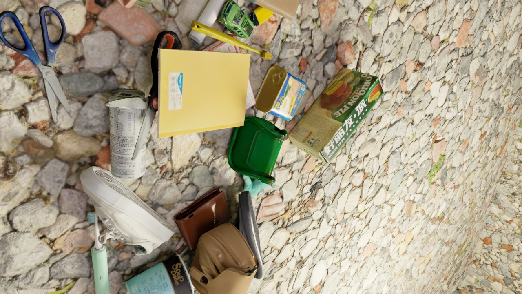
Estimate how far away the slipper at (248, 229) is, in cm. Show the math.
Edges: (239, 193), (258, 279)
Actual size across the line of sight ≈ 21.1 cm
Size in the image = √((258 - 239)² + (279 - 193)²) = 88 px
Focal length ≈ 370 px
Depth = focal length × actual size / size in the image = 370 × 21.1 / 88 = 88.7 cm
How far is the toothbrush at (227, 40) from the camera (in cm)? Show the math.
Edges: (191, 24), (272, 56)
Actual size across the line of sight ≈ 16.1 cm
Size in the image = √((272 - 191)² + (56 - 24)²) = 87 px
Depth = focal length × actual size / size in the image = 370 × 16.1 / 87 = 68.5 cm
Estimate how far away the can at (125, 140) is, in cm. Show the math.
Edges: (126, 88), (126, 181)
Actual size across the line of sight ≈ 15.6 cm
Size in the image = 181 - 88 = 93 px
Depth = focal length × actual size / size in the image = 370 × 15.6 / 93 = 62.1 cm
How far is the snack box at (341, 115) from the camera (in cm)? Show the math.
Edges: (370, 74), (307, 153)
Actual size across the line of sight ≈ 24.9 cm
Size in the image = √((370 - 307)² + (153 - 74)²) = 101 px
Depth = focal length × actual size / size in the image = 370 × 24.9 / 101 = 91.2 cm
